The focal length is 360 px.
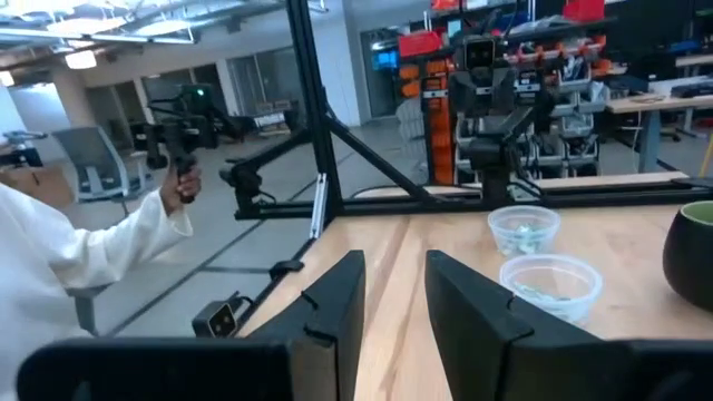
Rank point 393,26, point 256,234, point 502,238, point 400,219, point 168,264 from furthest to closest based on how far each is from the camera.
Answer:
point 393,26, point 256,234, point 168,264, point 400,219, point 502,238

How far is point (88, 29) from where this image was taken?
5.038 m

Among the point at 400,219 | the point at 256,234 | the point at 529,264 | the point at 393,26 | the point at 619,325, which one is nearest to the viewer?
the point at 619,325

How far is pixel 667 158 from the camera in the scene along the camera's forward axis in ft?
10.075

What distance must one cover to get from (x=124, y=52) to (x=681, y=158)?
683.1cm

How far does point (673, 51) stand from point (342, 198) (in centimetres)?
399.1

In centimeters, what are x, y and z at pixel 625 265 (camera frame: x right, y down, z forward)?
(37.0, 8.7, 49.5)

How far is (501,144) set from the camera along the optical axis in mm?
675

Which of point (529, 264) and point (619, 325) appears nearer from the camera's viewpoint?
point (619, 325)

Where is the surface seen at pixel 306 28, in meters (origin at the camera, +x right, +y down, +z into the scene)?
(-0.106, -0.355, 0.727)

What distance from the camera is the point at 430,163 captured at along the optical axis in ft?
9.345

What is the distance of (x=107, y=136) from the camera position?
3.383 meters

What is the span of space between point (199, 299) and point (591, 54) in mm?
2748

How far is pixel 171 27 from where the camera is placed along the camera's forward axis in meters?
5.221

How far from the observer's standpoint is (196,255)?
3.045 metres

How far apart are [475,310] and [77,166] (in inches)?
169.90

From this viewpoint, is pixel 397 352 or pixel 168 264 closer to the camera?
pixel 397 352

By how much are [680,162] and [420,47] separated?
93.39 inches

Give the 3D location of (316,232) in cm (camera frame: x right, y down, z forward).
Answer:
(-9.0, 6.2, 76.7)

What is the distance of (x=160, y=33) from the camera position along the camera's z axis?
523.7 centimetres

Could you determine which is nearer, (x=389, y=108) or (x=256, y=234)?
(x=256, y=234)

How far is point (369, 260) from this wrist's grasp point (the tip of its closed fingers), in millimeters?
527

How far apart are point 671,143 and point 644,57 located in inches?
35.08

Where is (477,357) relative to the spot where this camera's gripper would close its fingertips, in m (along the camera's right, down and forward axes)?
(0.013, 0.012, -0.039)

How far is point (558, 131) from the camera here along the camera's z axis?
6.969ft

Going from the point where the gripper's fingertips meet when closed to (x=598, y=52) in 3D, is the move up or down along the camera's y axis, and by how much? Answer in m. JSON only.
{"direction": "up", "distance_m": 0.847}

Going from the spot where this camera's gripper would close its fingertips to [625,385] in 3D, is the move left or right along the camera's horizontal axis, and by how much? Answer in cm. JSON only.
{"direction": "right", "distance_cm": 1.6}
